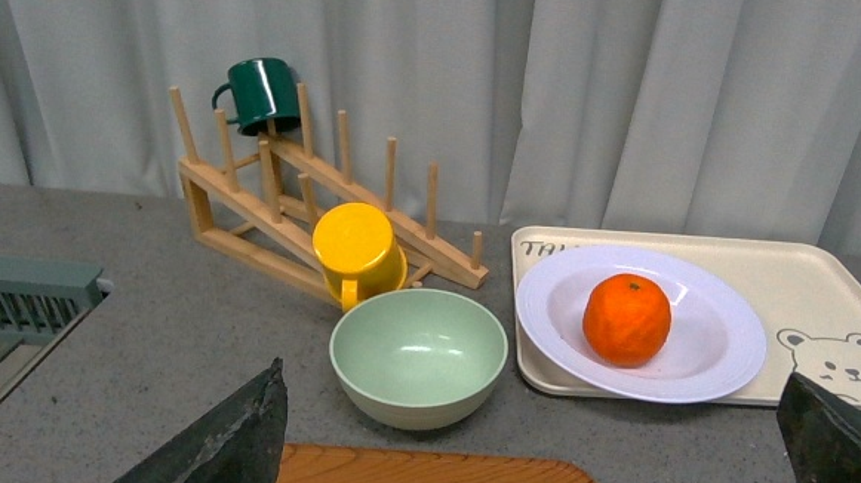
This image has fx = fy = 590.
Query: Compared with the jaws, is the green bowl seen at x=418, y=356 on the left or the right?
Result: For the green bowl seen at x=418, y=356, it's left.
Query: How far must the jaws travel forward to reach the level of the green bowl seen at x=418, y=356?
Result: I'd say 13.0 in.
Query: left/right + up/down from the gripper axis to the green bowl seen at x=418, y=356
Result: Shift 2.2 in left and 9.5 in down.
